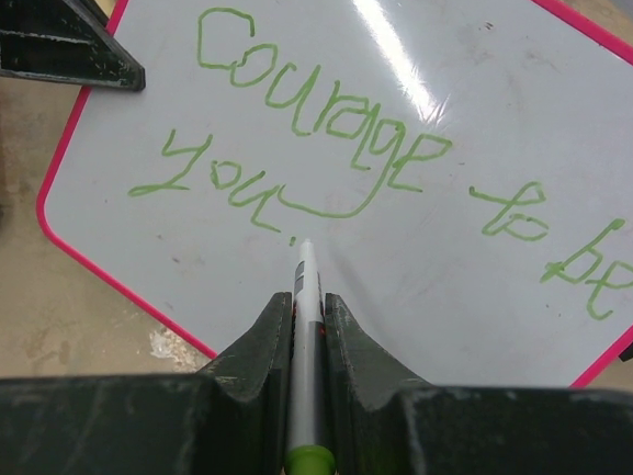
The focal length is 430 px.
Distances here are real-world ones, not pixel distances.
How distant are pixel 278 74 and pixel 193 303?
0.154 m

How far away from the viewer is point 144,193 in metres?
0.278

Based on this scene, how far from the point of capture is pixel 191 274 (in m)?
0.282

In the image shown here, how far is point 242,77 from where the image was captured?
253 millimetres

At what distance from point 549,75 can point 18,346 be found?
0.420 m

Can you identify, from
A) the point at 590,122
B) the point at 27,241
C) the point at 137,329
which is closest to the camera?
the point at 590,122

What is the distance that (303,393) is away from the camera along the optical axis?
96 mm

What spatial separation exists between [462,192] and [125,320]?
10.88 inches

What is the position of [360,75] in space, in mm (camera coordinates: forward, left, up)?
(242, -24, 90)

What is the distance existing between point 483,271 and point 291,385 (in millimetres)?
182

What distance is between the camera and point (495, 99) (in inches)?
9.13

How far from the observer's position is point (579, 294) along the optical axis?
0.242m

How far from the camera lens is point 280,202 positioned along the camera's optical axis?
0.263 meters

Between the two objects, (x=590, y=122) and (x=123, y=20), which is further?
(x=123, y=20)

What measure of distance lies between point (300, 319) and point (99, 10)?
275 mm

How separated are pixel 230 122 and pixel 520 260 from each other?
18.6cm

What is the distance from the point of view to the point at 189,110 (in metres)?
0.263

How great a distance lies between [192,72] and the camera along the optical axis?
0.258m

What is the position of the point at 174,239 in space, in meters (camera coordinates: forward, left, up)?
(0.280, 0.092, -0.002)

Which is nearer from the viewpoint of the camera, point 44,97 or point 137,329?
point 137,329

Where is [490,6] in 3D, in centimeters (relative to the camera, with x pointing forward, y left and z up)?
(22.4, -9.0, 11.9)

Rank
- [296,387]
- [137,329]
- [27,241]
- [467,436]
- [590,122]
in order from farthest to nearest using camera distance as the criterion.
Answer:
[27,241]
[137,329]
[590,122]
[296,387]
[467,436]

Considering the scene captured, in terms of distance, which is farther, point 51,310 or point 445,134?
point 51,310
